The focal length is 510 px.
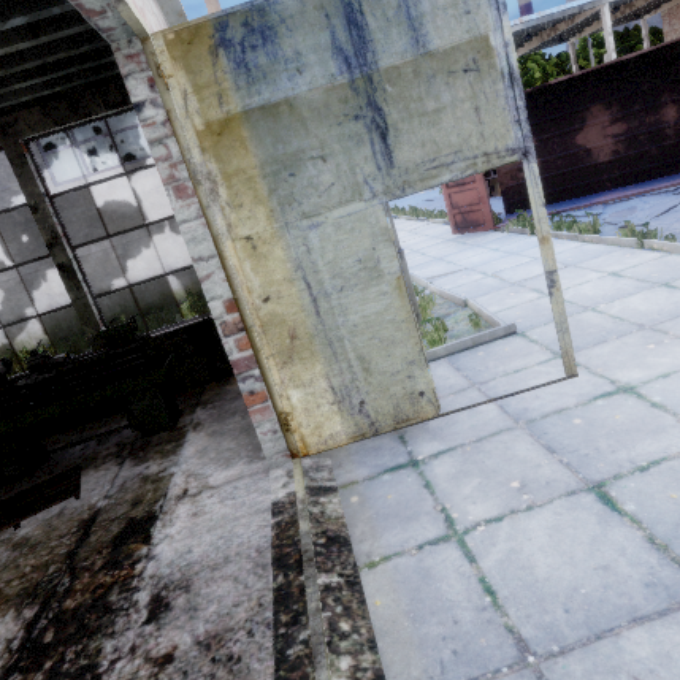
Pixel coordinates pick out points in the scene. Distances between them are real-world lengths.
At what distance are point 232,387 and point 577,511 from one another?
17.0 feet

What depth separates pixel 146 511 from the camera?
4.89m

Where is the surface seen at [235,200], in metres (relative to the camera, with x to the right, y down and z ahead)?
(-0.88, -1.18, 4.19)

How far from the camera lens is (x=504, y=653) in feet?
8.88

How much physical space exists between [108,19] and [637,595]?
484cm

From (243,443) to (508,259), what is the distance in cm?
696

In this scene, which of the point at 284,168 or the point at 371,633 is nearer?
the point at 371,633

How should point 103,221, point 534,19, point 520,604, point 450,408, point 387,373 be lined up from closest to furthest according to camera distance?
point 520,604 → point 387,373 → point 450,408 → point 103,221 → point 534,19

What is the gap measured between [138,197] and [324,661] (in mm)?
16304

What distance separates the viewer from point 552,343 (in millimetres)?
5978

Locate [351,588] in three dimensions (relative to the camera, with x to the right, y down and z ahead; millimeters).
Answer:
(66, 1597, 3368)

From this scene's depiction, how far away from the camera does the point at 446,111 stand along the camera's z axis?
409 cm

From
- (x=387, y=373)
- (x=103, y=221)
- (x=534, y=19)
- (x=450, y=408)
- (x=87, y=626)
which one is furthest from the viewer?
(x=534, y=19)

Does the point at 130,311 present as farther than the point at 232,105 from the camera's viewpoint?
Yes

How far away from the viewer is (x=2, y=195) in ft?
51.5

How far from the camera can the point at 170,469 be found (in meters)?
5.57

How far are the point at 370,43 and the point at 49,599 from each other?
5.06 meters

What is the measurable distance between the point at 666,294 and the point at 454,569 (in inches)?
194

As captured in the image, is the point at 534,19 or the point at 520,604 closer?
the point at 520,604

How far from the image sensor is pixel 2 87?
18.5 ft

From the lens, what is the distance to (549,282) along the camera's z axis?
457cm

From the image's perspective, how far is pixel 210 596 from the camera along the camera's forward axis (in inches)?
140

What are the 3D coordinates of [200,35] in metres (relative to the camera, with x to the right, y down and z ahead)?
(-1.09, -2.38, 3.81)
